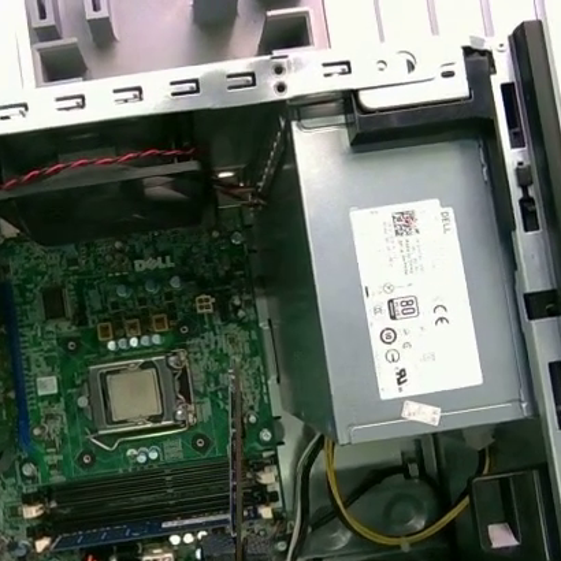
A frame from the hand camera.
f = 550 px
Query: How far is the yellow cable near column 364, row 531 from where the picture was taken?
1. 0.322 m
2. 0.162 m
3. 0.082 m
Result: 1. 0.322 m
